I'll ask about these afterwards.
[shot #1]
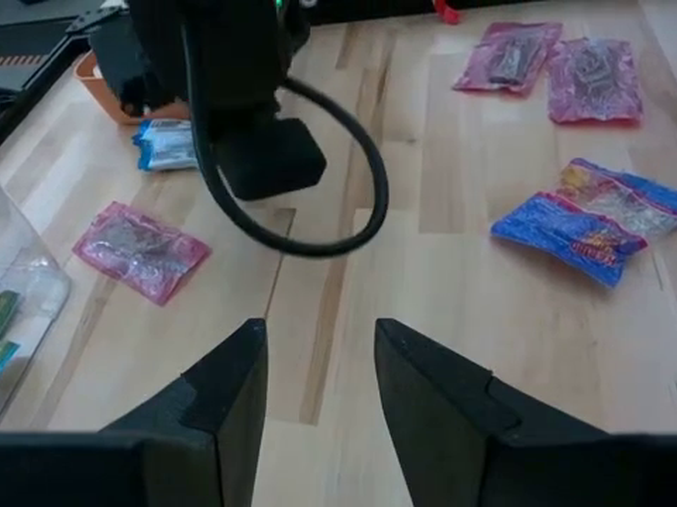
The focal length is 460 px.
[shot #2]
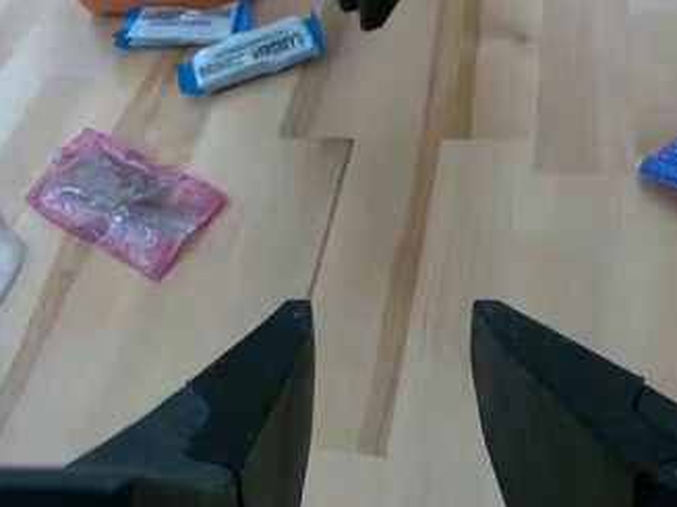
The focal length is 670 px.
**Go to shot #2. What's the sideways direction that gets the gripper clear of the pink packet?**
right

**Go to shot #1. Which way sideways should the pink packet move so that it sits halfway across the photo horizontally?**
right

